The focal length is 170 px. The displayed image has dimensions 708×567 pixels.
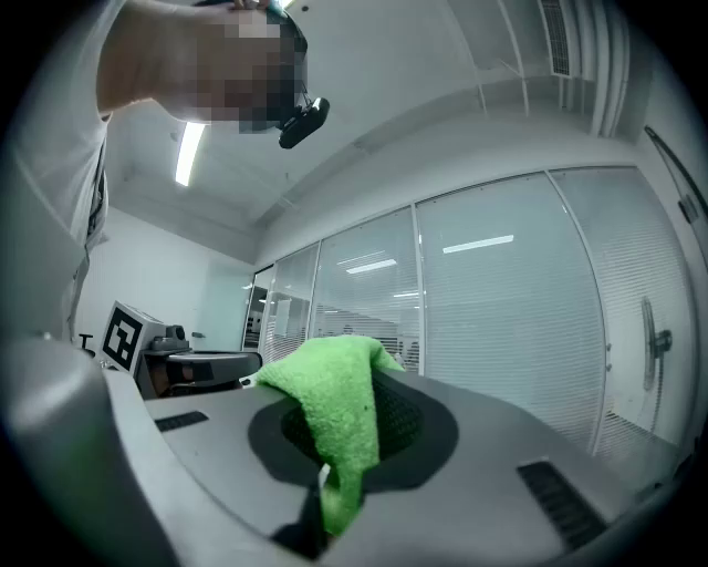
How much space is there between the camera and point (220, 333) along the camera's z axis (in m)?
2.422

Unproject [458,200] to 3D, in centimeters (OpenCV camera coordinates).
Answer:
(74.0, -60.4, 104.2)

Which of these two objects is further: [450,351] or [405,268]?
[405,268]

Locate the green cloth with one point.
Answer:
(329,391)

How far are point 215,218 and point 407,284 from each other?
11.586ft

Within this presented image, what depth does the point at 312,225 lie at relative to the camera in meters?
2.079

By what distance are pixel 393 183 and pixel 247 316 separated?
3.210 metres

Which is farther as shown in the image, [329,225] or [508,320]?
[329,225]

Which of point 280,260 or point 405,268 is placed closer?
point 405,268

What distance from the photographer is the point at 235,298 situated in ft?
8.958

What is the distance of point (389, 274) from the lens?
123.4cm

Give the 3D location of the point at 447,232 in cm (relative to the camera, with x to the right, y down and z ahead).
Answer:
(62.2, -35.6, 104.7)

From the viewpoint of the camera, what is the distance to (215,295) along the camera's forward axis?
2443 millimetres

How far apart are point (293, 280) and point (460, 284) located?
178.6cm

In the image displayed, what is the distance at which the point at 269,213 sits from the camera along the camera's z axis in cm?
290.6

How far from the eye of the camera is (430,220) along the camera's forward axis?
1.140 meters

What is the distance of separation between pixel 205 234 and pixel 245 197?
38.96 inches

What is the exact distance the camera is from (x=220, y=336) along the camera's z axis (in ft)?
7.934
